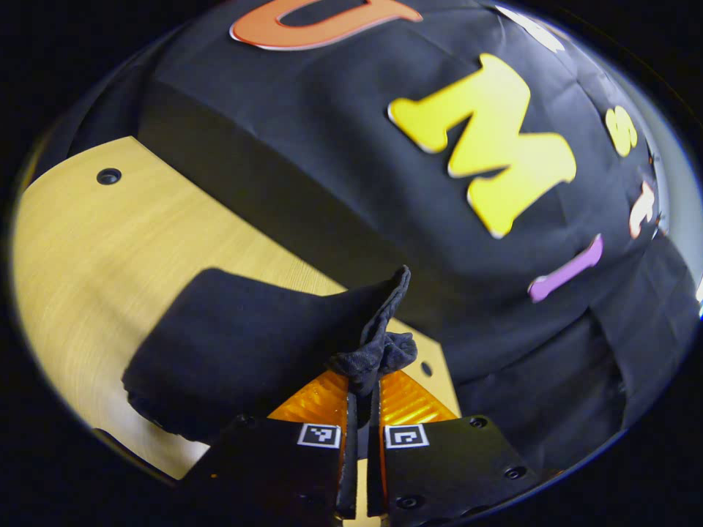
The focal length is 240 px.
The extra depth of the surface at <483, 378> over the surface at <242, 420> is fifty-two centimetres.
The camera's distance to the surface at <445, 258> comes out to forty-five centimetres.
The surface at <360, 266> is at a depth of forty-nine centimetres.
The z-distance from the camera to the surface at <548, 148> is twenty-seven centimetres.
